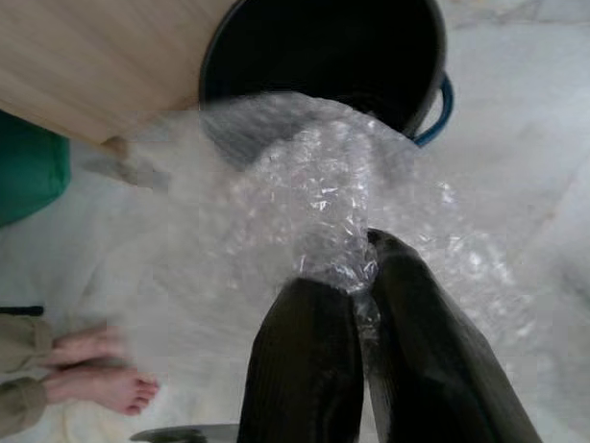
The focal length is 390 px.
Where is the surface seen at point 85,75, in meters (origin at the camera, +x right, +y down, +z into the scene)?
(-0.354, -0.246, 0.651)

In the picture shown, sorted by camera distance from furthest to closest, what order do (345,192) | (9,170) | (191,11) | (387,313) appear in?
1. (9,170)
2. (191,11)
3. (345,192)
4. (387,313)

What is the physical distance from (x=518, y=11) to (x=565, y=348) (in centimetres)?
57.4

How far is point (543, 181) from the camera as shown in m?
0.64

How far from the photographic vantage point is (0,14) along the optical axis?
20.11 inches

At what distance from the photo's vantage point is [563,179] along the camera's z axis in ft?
2.06

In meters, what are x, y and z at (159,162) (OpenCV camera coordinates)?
(-0.302, -0.131, 0.871)

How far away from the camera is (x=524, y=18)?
0.69 meters

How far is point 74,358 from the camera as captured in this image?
0.80 m

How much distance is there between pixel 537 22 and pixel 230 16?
54.0cm

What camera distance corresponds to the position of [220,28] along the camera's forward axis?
1.728 ft

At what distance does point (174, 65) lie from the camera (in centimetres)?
69.2

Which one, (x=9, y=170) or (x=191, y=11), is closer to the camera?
(x=191, y=11)

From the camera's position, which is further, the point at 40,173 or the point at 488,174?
the point at 40,173

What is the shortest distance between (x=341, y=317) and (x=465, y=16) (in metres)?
0.82

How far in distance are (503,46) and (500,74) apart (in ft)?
0.18

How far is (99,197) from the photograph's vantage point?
90.1 centimetres

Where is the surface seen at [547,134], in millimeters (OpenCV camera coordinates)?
(419, -145, 647)

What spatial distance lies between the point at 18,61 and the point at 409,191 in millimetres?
686

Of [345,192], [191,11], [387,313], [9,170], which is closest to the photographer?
[387,313]

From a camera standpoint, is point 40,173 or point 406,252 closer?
point 406,252

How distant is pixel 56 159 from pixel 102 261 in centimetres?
28.7

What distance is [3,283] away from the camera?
938 millimetres
